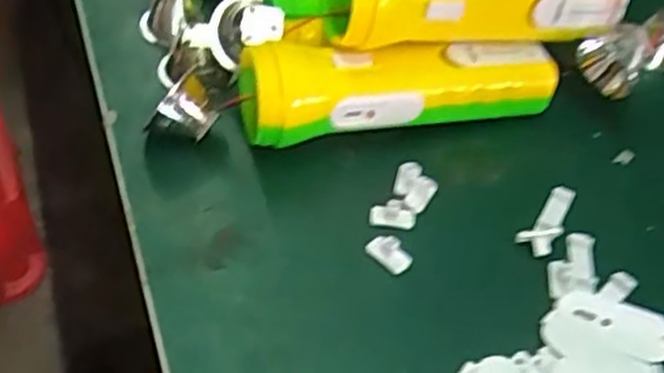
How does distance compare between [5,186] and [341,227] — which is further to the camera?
[5,186]

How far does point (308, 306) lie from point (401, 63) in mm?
135

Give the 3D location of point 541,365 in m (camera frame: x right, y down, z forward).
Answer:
(0.086, 0.073, 0.308)

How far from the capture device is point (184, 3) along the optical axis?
17.30 inches

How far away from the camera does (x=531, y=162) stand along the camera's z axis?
388mm

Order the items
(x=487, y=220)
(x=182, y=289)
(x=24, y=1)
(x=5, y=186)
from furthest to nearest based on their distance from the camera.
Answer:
(x=24, y=1) > (x=5, y=186) > (x=487, y=220) > (x=182, y=289)

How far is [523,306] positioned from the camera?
0.33 metres

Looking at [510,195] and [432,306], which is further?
[510,195]

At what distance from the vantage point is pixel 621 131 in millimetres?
414

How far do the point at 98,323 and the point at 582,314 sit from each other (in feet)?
3.33

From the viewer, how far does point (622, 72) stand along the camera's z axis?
1.328ft

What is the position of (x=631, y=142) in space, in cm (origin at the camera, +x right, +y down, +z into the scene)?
(16.3, -2.4, 40.9)

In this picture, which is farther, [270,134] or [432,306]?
[270,134]

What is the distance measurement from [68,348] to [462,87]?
38.35 inches

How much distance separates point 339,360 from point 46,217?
1234 mm

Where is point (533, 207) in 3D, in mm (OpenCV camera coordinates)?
(98, 10, 365)

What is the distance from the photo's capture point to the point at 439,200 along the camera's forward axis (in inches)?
14.40

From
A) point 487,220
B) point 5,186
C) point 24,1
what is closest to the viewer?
point 487,220

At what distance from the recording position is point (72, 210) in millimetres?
1416

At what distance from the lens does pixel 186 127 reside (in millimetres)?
379

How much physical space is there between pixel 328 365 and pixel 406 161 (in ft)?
0.39

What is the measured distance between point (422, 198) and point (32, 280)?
3.505 ft

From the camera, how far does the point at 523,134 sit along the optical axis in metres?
0.41
